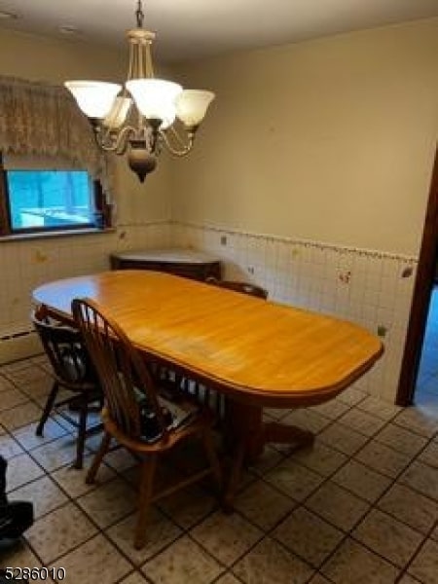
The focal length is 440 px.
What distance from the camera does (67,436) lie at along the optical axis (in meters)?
2.40

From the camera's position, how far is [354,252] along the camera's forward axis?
112 inches

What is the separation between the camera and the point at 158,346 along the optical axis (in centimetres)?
171

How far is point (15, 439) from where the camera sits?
7.72 feet

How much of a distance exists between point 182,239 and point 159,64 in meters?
1.48

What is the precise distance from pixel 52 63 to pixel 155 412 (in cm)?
265

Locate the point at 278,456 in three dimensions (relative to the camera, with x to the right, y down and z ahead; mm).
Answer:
(313, 862, 2273)

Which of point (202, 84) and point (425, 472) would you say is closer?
point (425, 472)

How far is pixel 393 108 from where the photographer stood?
254cm

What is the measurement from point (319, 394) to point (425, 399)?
1.90 meters

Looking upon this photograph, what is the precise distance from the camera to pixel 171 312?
210 centimetres

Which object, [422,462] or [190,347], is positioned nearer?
[190,347]

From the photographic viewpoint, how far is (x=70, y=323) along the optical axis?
2.10m

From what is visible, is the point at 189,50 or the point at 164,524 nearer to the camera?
the point at 164,524

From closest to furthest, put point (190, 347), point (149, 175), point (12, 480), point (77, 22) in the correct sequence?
1. point (190, 347)
2. point (12, 480)
3. point (77, 22)
4. point (149, 175)

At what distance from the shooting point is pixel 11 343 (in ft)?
10.5

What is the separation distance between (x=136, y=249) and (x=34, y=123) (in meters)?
1.30

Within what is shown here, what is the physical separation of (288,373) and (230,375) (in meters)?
0.20

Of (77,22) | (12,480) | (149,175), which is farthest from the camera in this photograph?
(149,175)

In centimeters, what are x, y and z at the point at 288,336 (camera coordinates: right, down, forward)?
(29, 19, 183)

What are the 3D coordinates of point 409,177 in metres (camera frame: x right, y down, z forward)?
(1.11, -0.67, 2.55)

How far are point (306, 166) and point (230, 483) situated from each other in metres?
2.11

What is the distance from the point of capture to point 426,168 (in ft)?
8.10
